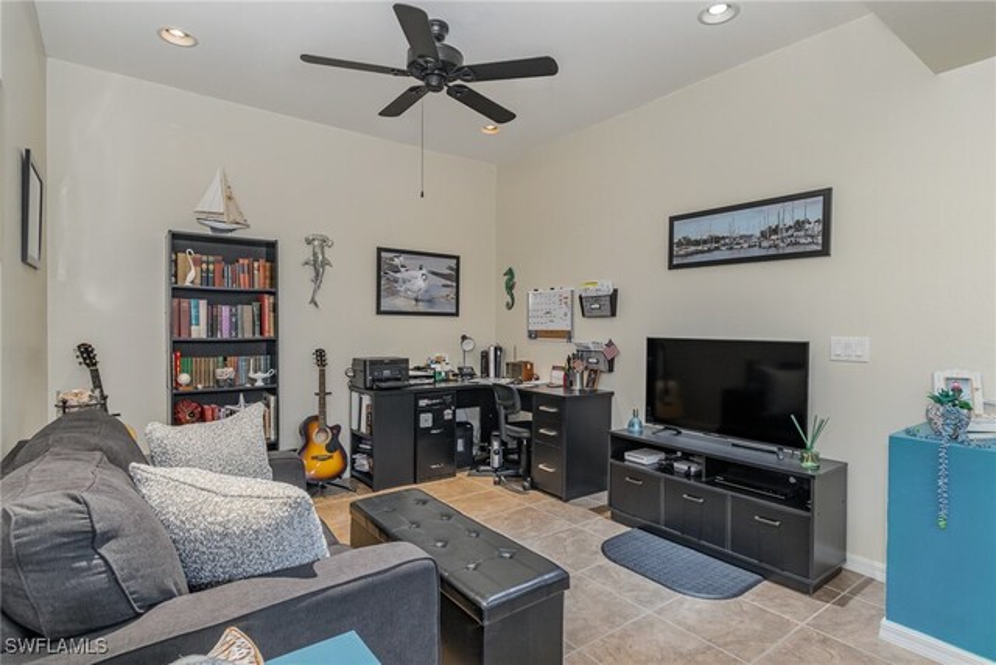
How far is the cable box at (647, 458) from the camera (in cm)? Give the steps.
Opposite edges: (624, 452), (664, 460)
True span ≈ 26.1 cm
Apparent span = √((664 − 624)² + (460 − 452)²) = 41 px
Focal length ≈ 530 px
Depth = focal length × true span / apparent span = 530 × 26.1 / 41 = 337.4 cm
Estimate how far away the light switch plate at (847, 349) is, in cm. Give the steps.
Opposite edges: (829, 348), (870, 349)
True span ≈ 21.2 cm
Apparent span = √((870 − 829)² + (349 − 348)²) = 41 px
Depth = focal length × true span / apparent span = 530 × 21.2 / 41 = 274.0 cm
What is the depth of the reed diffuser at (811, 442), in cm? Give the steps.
Opposite edges: (815, 416), (815, 470)
True span ≈ 28.4 cm
Apparent span = 470 − 416 = 54 px
Depth = focal length × true span / apparent span = 530 × 28.4 / 54 = 278.7 cm
